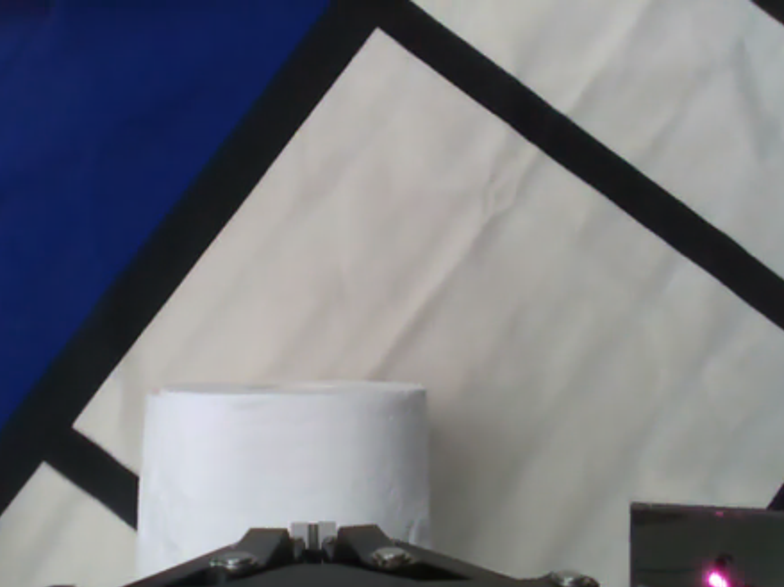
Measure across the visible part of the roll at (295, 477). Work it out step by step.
Real size ≈ 10.9 cm
Edge pixels: (141, 481), (427, 474)
Size in the image = sqrt((427 - 141)^2 + (481 - 474)^2) = 286 px
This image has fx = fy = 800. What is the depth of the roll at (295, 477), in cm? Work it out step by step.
Distance = focal length * real size / size in the image = 800 * 10.9 / 286 = 30.5 cm
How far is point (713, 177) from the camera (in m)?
0.401
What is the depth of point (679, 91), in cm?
40.2
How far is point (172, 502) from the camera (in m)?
0.295
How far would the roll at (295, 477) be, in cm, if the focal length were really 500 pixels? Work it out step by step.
Distance = focal length * real size / size in the image = 500 * 10.9 / 286 = 19.1 cm
